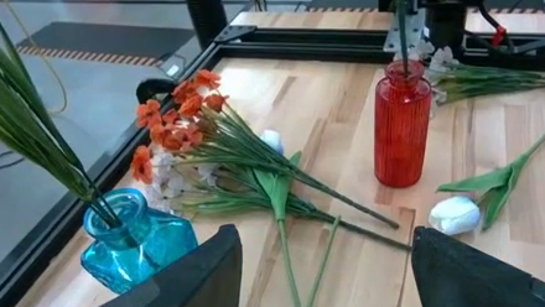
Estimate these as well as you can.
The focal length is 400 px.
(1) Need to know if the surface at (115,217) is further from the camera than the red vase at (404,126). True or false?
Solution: false
